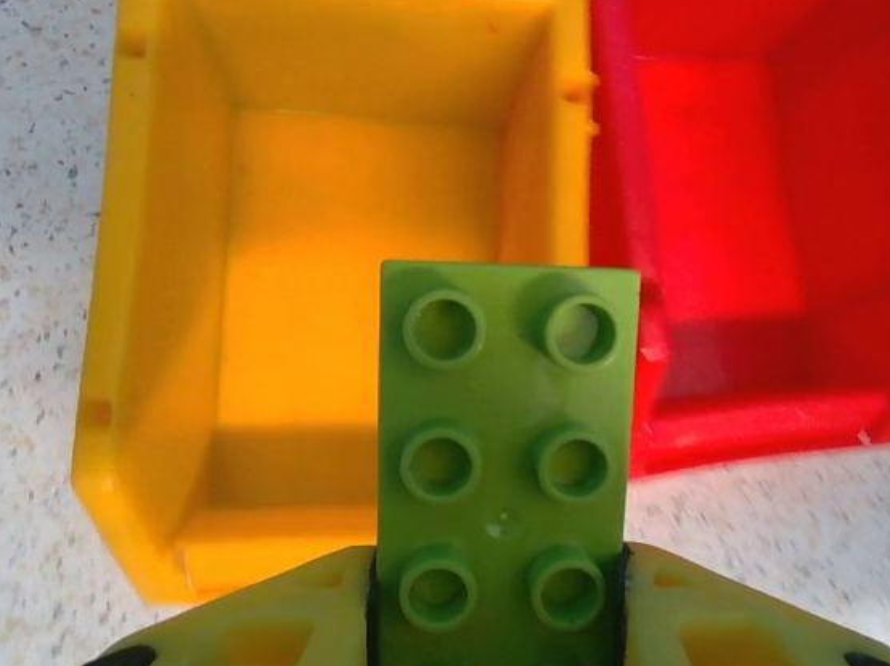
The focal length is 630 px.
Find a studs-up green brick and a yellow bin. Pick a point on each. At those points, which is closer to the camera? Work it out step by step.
Studs-up green brick: pixel (506, 361), depth ≈ 7.8 cm
Yellow bin: pixel (320, 124), depth ≈ 22.9 cm
Compare the depths: 7.8 < 22.9
Closer to the camera: studs-up green brick
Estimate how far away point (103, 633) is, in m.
0.20
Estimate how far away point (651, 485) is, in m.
0.24
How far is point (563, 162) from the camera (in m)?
0.17
